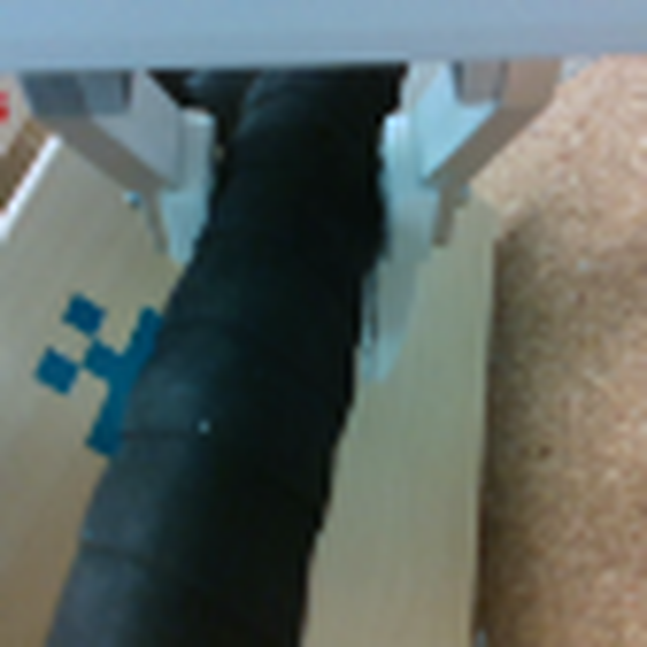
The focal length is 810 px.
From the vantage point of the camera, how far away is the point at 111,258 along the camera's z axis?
150 mm

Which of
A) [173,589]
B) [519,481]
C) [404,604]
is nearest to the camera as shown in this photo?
[173,589]

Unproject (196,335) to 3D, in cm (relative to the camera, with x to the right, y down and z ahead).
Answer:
(-2.2, 0.2, 13.3)

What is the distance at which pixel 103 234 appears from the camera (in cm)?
15.0

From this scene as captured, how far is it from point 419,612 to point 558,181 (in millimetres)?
191

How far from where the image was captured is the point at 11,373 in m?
0.131

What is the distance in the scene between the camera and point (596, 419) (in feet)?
0.809

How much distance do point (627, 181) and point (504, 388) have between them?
90 millimetres

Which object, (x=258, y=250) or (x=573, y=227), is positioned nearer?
(x=258, y=250)

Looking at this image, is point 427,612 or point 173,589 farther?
point 427,612

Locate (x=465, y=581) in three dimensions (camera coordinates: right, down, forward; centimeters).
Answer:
(3.6, 7.0, 22.0)

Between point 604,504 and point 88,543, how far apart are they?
0.158 meters

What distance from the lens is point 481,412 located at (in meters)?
0.255

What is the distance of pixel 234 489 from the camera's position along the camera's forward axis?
12.0cm

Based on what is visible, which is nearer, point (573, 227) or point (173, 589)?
point (173, 589)

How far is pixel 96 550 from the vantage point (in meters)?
0.118

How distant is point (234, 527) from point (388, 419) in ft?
0.324

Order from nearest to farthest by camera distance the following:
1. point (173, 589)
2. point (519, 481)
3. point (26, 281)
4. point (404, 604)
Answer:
1. point (173, 589)
2. point (26, 281)
3. point (404, 604)
4. point (519, 481)

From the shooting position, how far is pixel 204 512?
0.117m

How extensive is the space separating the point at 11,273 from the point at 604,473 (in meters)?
0.173

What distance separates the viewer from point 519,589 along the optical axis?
9.20 inches

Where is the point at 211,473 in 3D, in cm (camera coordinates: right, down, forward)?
(-1.8, 2.2, 12.0)

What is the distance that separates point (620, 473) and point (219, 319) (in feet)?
0.482
